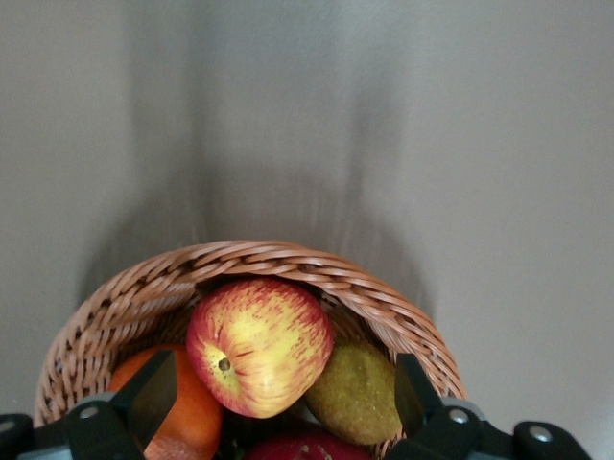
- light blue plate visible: No
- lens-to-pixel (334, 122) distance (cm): 22.2
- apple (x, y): (259, 345)
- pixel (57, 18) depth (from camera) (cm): 20.3
